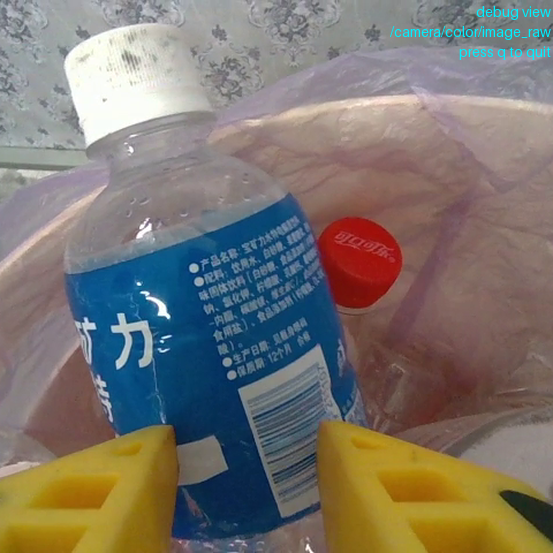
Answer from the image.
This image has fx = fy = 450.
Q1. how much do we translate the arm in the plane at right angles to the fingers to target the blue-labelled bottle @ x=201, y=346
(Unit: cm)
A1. left 0.9 cm and up 2.3 cm

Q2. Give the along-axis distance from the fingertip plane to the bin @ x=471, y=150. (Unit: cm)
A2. 5.6 cm

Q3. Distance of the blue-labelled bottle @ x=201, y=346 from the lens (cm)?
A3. 8.6 cm

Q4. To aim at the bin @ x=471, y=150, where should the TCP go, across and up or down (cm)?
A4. right 6.2 cm and up 5.1 cm

